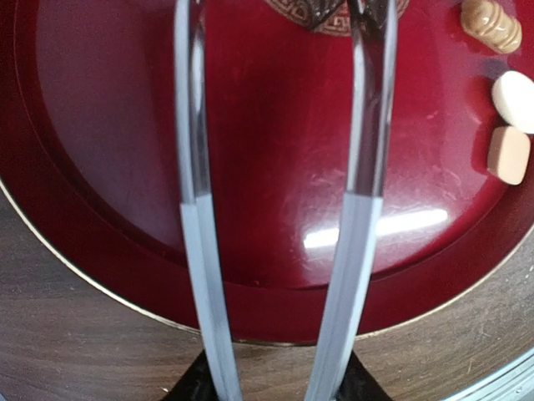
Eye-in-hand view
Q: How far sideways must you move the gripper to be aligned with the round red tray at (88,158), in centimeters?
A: Left by 7.5 cm.
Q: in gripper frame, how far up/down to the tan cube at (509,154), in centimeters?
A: Up by 6.9 cm.
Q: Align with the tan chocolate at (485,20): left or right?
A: Right.
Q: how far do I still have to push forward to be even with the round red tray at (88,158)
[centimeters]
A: Approximately 2.9 cm.
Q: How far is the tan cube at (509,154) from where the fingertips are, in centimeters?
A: Approximately 13.6 cm.
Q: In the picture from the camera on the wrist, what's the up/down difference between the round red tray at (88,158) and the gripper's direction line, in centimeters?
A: Up by 6.6 cm.
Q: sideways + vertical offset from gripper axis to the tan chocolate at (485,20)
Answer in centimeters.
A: Right by 9.1 cm; up by 12.9 cm.
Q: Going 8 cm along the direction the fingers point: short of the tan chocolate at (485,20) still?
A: No.
